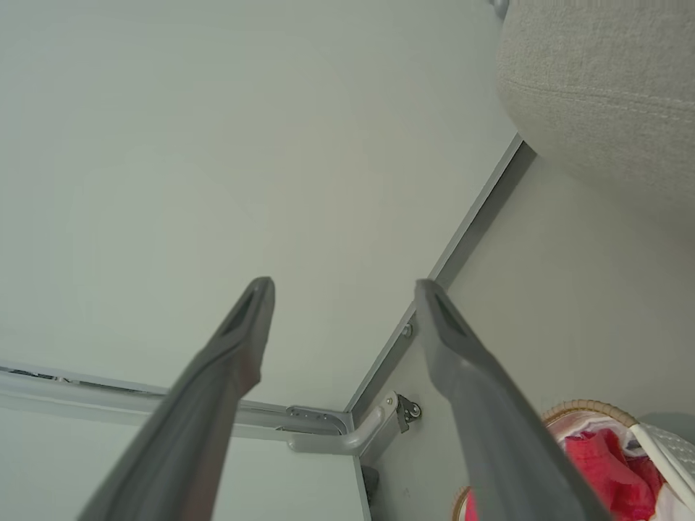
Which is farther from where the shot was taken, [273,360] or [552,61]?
[273,360]

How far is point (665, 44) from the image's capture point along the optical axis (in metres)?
0.177

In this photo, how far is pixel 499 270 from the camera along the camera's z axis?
27.76 inches

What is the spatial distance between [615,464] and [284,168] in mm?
565

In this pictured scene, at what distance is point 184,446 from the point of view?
62mm

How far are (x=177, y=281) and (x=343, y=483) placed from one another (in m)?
0.566

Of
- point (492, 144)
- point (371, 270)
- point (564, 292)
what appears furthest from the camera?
point (371, 270)

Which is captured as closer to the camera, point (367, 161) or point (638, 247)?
point (638, 247)

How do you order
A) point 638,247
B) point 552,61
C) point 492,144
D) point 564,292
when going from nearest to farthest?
point 552,61
point 638,247
point 564,292
point 492,144

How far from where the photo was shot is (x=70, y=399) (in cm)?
70.5

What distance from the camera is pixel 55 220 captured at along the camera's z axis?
57.5 cm

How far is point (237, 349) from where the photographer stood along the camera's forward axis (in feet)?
0.273

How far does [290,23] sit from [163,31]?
0.181 meters

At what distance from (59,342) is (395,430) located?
77.4 cm

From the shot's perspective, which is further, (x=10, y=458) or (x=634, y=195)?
(x=10, y=458)

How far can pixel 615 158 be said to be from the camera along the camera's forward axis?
0.239 meters

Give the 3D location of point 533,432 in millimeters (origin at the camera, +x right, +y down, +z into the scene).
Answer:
(33, 30, 63)

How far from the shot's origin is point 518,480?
5.8cm

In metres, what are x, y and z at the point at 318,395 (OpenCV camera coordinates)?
(-0.074, 0.353, 0.925)

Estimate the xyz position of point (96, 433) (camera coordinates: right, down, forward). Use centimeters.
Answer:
(-49.6, 34.3, 67.0)

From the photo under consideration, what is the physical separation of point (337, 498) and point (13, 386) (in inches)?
27.72

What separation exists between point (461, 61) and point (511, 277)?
0.386 metres

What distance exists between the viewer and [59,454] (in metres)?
0.613
